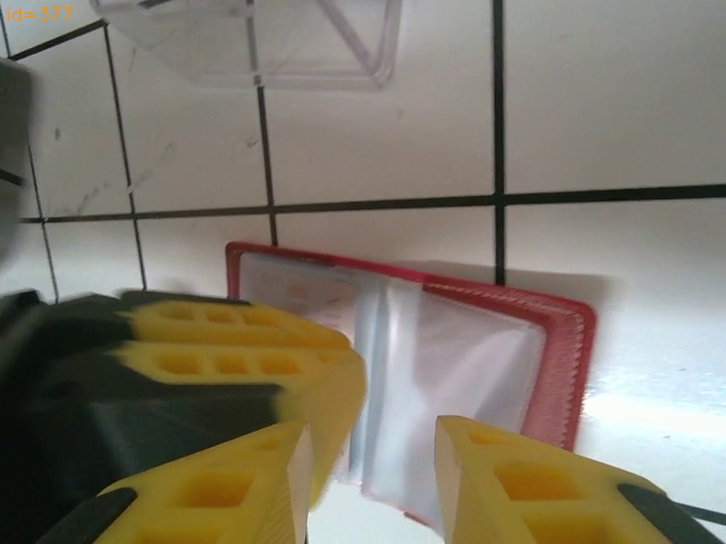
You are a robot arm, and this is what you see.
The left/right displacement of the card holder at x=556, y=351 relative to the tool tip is 6.2 cm right.
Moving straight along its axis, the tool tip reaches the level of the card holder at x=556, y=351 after 5.3 cm.
